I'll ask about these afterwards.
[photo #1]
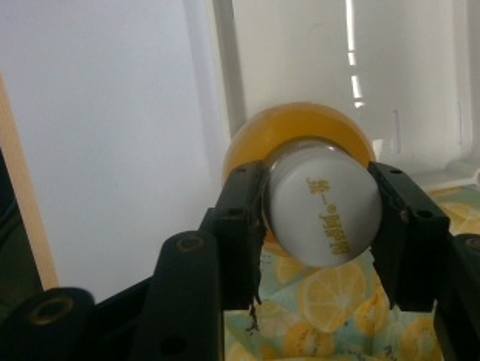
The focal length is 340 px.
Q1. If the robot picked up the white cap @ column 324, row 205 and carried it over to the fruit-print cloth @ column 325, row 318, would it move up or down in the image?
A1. Down

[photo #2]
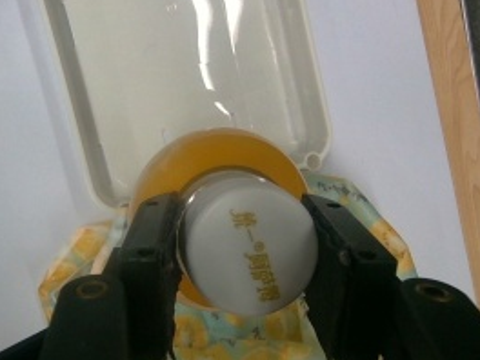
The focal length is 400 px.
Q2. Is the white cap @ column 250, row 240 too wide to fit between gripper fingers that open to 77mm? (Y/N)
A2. N

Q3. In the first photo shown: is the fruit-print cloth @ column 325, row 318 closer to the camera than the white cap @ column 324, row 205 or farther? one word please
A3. Farther

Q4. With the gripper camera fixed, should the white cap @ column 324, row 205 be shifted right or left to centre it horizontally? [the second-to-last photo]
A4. Left

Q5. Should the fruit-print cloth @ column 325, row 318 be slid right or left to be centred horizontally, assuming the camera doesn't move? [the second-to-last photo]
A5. Left

